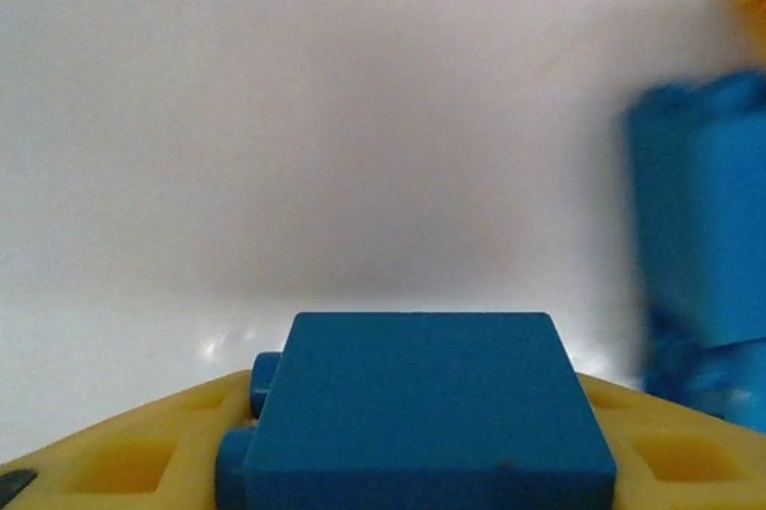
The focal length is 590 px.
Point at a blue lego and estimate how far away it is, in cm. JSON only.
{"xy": [424, 429], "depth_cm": 6.3}
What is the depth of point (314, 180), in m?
0.122
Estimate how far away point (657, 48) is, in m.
0.120
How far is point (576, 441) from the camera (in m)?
0.062
